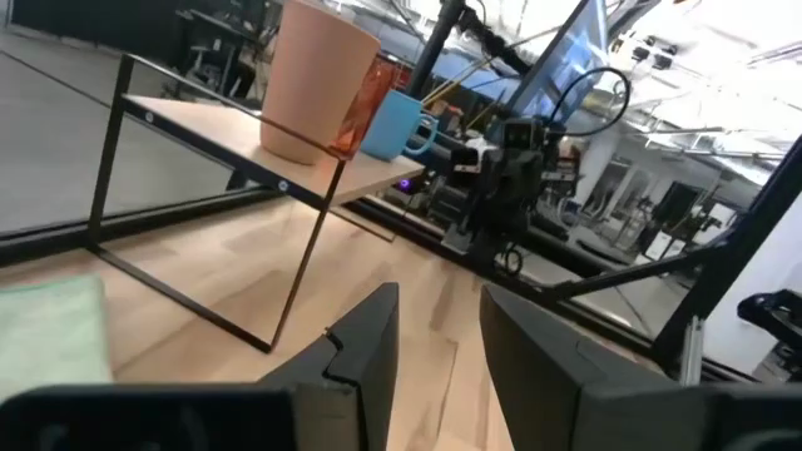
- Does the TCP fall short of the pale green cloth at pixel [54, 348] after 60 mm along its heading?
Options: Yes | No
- Yes
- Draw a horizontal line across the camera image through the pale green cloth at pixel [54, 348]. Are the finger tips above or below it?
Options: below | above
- above
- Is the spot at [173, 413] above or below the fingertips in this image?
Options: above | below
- below
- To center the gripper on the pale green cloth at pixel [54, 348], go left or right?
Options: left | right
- left
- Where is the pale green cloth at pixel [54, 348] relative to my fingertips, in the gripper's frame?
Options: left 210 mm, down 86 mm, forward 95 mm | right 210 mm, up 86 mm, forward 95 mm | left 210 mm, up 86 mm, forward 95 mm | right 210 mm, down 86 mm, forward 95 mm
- left 210 mm, down 86 mm, forward 95 mm
